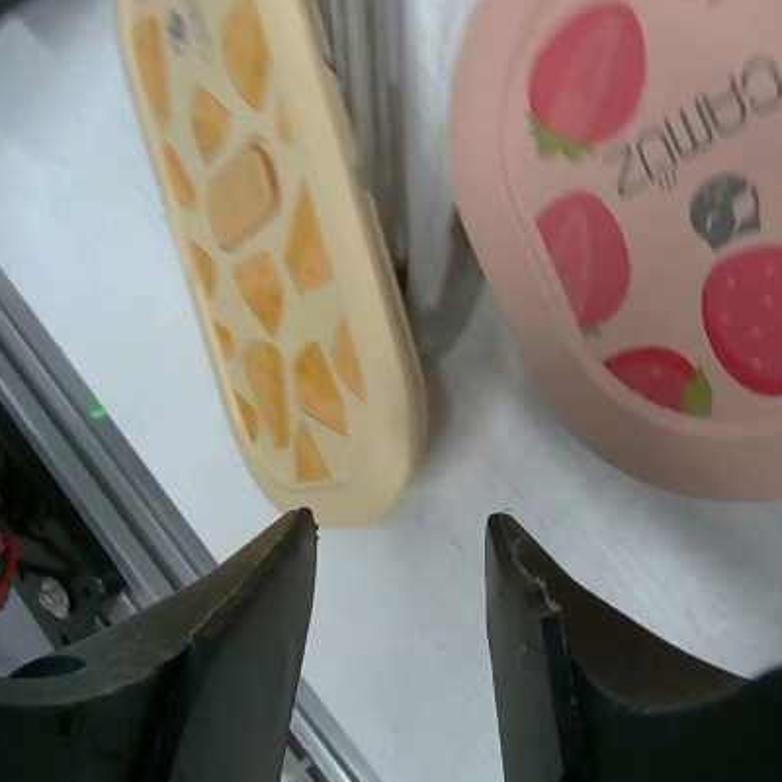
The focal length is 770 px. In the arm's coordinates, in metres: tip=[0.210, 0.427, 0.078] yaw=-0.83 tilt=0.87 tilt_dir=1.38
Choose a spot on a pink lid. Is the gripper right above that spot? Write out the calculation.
Pink lid: at (743, 260)
Going straight down, the gripper lands at: (547, 467)
Error right in the picture ≈ 0.057 m
Error up in the picture ≈ 0.051 m
Picture right, in the arm's axes = (cos(yaw), sin(yaw)) = (cos(-0.83), sin(-0.83)) = (0.675, -0.738)
Picture up, in the arm's axes = (-sin(yaw), cos(yaw)) = (0.738, 0.675)
Move = error right × picture right + error up × picture up = 0.057 × (0.675, -0.738) + 0.051 × (0.738, 0.675) = (0.076, -0.008) m
New position = tip + move = (0.210, 0.427) + (0.076, -0.008) = (0.286, 0.419) m
Distance to move = √(0.076² + (-0.008)²) = 0.076 m
Lined up (within 0.02 m)? 0.076 ≥ 0.02, so no
